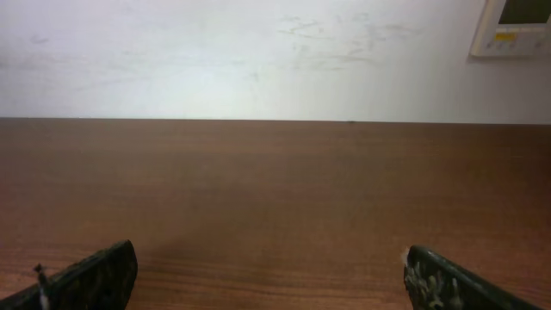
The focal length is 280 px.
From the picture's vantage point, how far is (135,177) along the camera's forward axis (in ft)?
1.455

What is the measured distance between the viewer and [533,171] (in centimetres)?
44.1

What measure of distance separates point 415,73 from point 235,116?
1.267ft

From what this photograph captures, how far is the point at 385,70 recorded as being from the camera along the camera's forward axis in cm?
56.0

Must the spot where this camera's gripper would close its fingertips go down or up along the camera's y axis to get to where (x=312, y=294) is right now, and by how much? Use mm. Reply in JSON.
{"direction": "down", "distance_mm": 100}

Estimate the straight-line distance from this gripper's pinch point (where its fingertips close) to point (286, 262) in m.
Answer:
0.220

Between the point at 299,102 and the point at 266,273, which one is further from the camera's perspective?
the point at 299,102

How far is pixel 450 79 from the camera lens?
1.832 ft

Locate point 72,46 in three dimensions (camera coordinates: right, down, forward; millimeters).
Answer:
(-420, -225, 581)

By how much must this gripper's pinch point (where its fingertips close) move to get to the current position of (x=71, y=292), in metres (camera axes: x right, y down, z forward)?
(-0.047, -0.003, -0.031)

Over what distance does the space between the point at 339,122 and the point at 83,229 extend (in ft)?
1.626

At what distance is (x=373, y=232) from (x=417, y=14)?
1.371 feet

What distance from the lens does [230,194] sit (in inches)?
15.89

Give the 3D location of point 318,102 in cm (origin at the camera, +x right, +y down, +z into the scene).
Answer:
(9.7, -11.1, 60.3)

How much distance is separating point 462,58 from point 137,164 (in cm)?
63.9

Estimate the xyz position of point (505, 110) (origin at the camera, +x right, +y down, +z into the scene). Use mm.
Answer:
(489, -91, 581)

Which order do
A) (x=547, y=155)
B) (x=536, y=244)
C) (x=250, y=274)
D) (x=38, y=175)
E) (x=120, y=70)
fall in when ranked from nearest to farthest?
(x=250, y=274) < (x=536, y=244) < (x=38, y=175) < (x=547, y=155) < (x=120, y=70)

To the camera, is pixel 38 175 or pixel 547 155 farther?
pixel 547 155

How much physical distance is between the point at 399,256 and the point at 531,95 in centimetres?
51.9

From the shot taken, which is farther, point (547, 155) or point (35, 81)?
point (35, 81)

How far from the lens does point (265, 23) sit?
534 millimetres

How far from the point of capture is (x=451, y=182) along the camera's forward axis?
418mm

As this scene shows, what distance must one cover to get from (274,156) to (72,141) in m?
0.411

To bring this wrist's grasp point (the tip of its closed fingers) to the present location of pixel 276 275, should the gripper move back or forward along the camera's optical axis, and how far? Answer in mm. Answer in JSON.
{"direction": "forward", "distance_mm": 189}

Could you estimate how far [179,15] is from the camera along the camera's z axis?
53.7cm

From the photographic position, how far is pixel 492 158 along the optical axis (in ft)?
1.571

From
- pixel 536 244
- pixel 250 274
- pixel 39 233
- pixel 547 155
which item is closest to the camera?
pixel 250 274
